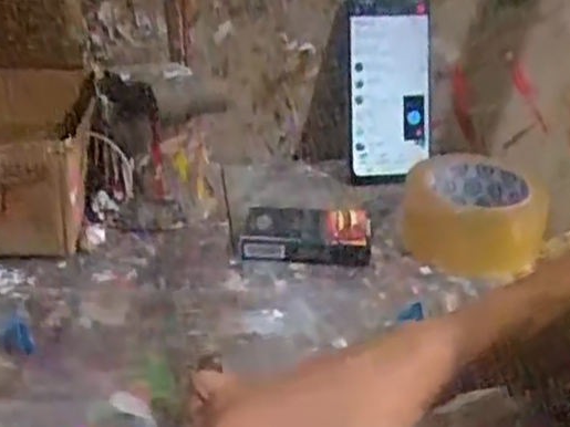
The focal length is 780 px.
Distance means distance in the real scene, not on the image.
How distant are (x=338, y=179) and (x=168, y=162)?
156 millimetres

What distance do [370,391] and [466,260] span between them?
0.397m

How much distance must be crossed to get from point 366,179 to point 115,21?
247 mm

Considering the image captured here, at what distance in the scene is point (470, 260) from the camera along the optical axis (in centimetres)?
72.4

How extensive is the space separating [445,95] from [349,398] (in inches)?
16.10

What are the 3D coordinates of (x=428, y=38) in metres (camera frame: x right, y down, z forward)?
(0.122, -0.149, 0.661)

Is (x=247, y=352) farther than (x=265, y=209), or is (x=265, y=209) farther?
(x=265, y=209)

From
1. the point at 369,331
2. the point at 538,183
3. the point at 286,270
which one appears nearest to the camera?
the point at 369,331

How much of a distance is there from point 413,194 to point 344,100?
0.120m

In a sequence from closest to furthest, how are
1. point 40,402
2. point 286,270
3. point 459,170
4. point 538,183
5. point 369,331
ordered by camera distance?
point 40,402 → point 369,331 → point 286,270 → point 459,170 → point 538,183

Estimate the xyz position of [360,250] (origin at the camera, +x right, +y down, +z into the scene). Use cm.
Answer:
(5.5, 2.7, 57.0)

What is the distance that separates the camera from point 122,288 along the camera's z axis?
0.531m

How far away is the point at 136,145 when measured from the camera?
58.6 centimetres

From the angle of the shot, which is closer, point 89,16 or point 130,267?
point 130,267

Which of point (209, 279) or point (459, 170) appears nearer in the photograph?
point (209, 279)

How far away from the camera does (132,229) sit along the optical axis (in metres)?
0.589

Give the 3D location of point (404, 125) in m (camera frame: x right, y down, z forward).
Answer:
(0.103, -0.076, 0.668)

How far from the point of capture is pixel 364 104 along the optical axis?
2.179ft

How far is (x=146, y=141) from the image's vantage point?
0.589 m

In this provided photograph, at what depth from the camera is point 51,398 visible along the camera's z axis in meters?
0.441

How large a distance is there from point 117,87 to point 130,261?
0.413 feet

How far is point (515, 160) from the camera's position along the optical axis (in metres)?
0.722

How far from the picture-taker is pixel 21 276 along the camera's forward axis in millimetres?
539
